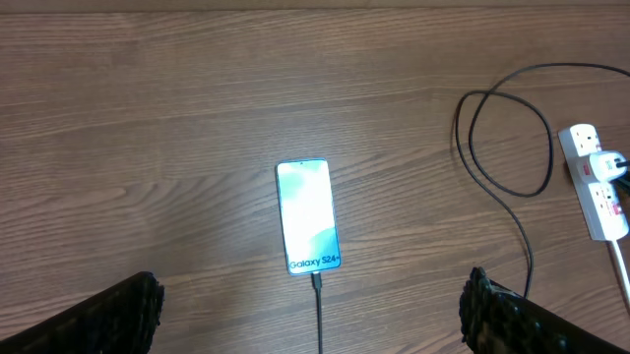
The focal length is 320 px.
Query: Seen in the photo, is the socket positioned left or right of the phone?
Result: right
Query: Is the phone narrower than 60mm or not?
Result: No
